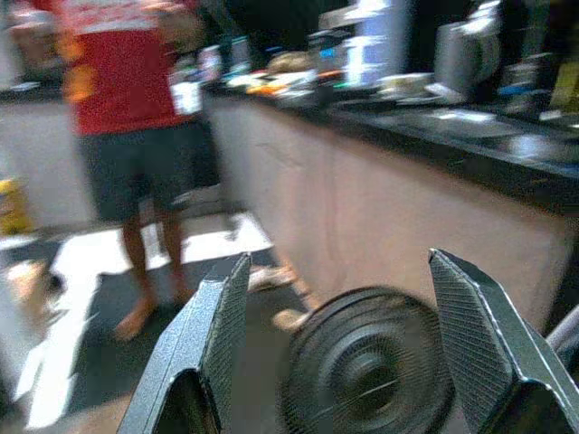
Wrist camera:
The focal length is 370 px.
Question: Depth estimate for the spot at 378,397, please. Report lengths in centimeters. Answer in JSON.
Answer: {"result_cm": 58.6}

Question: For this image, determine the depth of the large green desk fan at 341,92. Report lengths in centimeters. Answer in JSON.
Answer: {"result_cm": null}

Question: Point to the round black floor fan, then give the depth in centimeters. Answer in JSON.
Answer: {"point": [366, 363], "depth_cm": 58.6}

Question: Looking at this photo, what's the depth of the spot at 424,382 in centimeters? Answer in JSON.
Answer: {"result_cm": 62.1}

